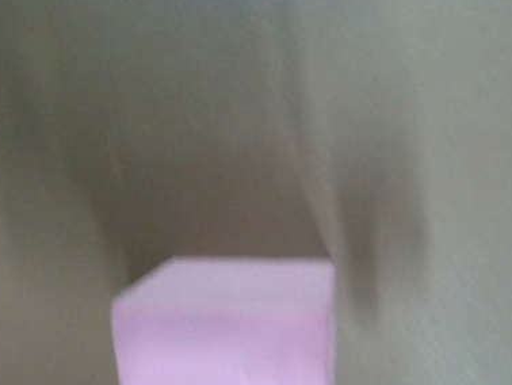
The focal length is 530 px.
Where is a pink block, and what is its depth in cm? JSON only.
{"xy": [225, 342], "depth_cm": 14.8}
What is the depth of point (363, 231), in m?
0.200
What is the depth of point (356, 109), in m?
0.191
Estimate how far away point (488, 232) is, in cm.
19.8
